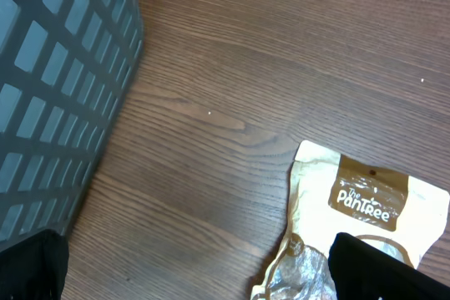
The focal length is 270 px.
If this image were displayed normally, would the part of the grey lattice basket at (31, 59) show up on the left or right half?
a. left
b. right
a

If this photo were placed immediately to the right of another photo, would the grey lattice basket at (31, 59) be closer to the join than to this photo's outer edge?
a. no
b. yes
b

